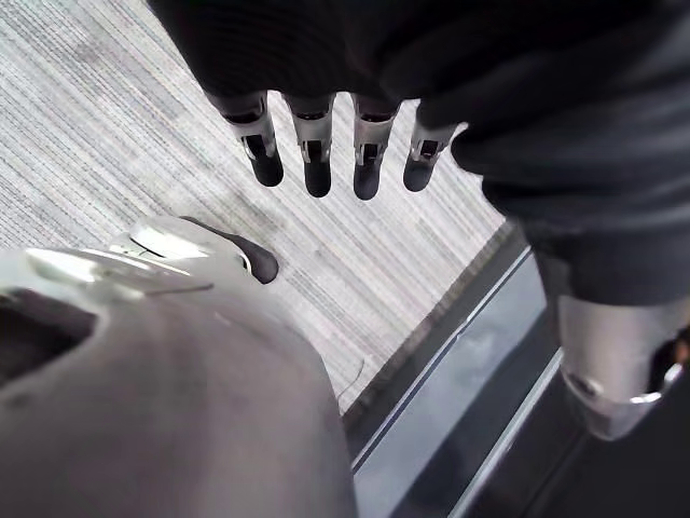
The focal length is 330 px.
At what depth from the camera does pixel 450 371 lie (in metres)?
0.547

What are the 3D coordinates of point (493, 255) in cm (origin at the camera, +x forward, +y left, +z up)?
(70.3, -29.7, 3.0)

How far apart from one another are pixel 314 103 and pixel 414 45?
0.066 meters

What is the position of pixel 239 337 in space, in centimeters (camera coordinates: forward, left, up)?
(14.0, 4.9, -2.9)

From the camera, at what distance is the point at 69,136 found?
0.499 metres

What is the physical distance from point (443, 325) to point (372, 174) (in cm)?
50.4

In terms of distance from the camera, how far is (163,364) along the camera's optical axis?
0.326ft

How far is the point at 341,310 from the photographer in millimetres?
621

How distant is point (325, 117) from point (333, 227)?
48.0 cm

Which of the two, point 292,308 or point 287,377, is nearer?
point 287,377

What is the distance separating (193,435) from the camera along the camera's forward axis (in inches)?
3.36

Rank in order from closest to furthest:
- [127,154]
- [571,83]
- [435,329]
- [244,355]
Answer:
[571,83] < [244,355] < [127,154] < [435,329]

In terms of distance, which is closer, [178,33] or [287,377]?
[178,33]

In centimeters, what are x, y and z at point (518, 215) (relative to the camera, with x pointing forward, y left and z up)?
(7.3, -3.6, 1.2)

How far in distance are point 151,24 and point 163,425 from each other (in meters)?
0.676

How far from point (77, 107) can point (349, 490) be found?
0.653 metres

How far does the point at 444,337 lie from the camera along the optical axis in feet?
1.861

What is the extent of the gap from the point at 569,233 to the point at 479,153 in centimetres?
2.4

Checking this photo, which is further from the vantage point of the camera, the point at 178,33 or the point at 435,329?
the point at 435,329

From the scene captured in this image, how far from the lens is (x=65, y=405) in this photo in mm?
73

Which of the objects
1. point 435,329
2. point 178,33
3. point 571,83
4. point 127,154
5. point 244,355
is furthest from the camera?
point 435,329

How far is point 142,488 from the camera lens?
0.069 meters

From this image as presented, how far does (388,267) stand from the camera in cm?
64.4
